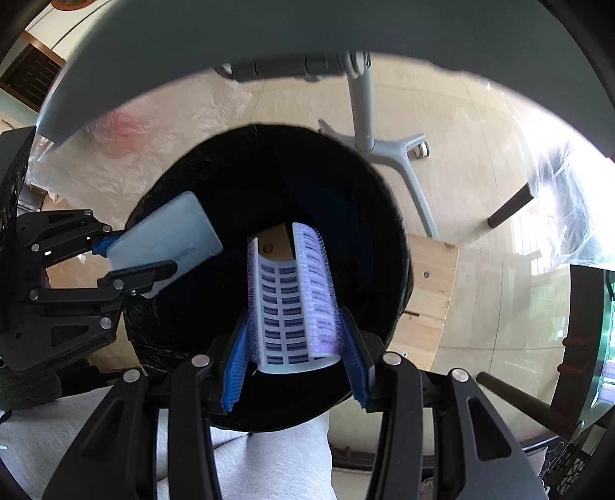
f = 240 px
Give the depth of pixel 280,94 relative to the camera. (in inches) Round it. 38 in or so.
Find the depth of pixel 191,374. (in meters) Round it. Estimated at 0.07 m.
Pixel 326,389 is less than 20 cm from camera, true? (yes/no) Yes.
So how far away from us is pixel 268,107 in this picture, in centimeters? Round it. Around 97 cm.
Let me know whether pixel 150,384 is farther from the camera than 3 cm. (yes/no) Yes.
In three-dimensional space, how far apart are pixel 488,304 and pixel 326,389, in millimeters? They're about 847 mm apart.
